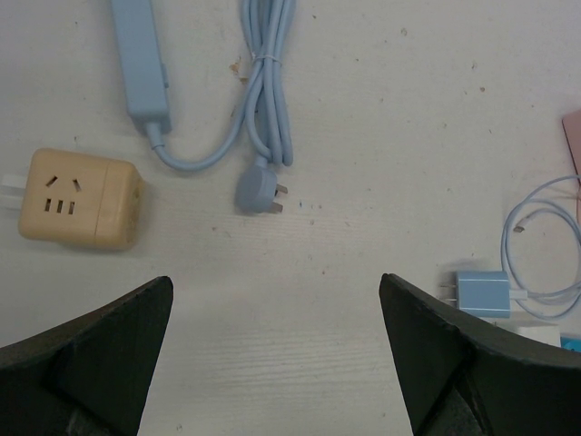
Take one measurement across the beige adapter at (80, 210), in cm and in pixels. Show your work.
Actual span ≈ 5.6 cm
Edge pixels: (75, 244), (89, 154)
Span in pixels = √((89 - 75)² + (244 - 154)²) = 91 px
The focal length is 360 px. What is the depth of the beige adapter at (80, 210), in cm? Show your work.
Distance = focal length × actual span / span in pixels = 360 × 5.6 / 91 = 22.2 cm
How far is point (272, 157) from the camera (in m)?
0.28
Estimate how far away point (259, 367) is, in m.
0.29
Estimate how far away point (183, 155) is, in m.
0.29
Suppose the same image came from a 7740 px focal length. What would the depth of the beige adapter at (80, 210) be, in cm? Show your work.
Distance = focal length × actual span / span in pixels = 7740 × 5.6 / 91 = 476.3 cm
